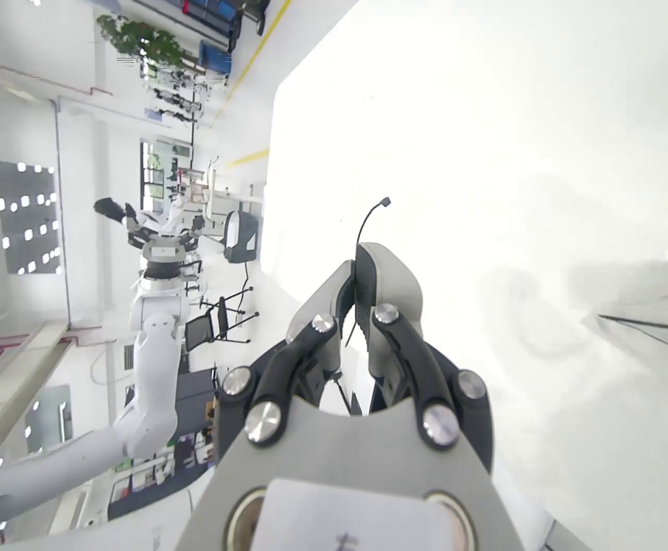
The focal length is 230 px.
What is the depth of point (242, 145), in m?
3.576
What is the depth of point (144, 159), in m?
4.967
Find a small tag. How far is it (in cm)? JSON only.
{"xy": [302, 515], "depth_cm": 4.3}
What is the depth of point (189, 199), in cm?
259.6
